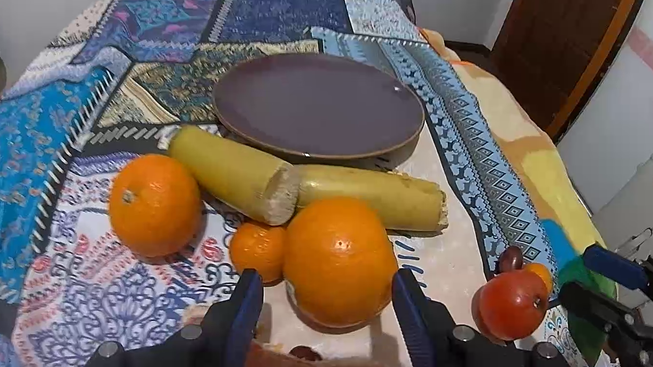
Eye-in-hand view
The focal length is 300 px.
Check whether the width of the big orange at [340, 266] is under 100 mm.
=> Yep.
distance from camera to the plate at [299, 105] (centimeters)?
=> Maybe 26.4 cm.
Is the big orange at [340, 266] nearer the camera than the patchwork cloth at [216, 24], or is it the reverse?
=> The big orange, I think.
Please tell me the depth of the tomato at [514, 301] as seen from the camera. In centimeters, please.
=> It's 14.3 cm away.
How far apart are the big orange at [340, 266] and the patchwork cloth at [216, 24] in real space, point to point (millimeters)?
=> approx 408 mm
